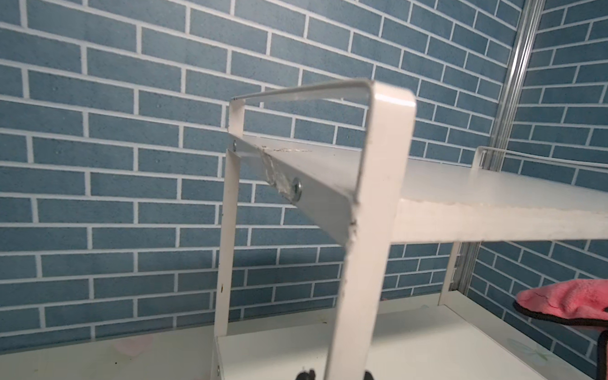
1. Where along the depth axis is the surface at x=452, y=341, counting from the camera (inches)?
Maybe 11.6 in.
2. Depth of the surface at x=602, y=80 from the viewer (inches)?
Maybe 23.6 in.
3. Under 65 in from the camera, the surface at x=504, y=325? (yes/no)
yes
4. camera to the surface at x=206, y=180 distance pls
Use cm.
Maybe 55.1 cm.
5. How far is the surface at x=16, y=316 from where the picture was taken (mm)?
The depth is 487 mm.
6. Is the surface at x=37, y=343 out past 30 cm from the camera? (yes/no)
yes
